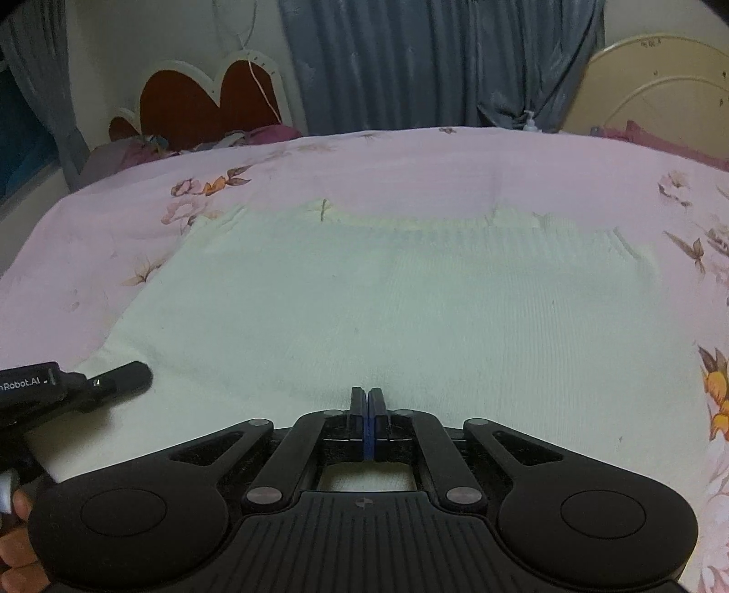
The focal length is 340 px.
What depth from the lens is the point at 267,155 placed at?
0.41m

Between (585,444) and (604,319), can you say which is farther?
(604,319)

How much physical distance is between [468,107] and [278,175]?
118.4 cm

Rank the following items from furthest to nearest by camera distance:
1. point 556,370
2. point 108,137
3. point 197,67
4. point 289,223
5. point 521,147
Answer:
point 108,137 → point 197,67 → point 521,147 → point 289,223 → point 556,370

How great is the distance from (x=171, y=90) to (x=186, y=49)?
10.17 inches

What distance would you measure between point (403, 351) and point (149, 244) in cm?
30.8

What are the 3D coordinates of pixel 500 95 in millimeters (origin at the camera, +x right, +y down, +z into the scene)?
(555, -900, 1099)

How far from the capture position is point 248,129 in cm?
145.7

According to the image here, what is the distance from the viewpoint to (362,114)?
1.30m

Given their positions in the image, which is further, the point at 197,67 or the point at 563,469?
the point at 197,67

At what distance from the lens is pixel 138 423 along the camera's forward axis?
0.16 m

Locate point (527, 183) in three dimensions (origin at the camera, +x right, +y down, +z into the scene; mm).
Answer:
(150, -123, 273)

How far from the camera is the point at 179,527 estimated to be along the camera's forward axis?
0.141 feet

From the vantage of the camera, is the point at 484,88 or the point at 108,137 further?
the point at 108,137

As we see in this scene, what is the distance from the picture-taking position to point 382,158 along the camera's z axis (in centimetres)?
34.1

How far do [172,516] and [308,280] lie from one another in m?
0.19

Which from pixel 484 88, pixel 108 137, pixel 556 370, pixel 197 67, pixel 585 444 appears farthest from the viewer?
pixel 108 137

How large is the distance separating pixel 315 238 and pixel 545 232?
17.5cm

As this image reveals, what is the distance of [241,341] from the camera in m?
0.19

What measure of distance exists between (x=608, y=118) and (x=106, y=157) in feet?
8.21

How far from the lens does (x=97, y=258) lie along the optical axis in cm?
32.1

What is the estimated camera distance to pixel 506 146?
0.33m

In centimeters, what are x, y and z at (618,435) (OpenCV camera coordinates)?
(11.9, 5.7, 12.0)
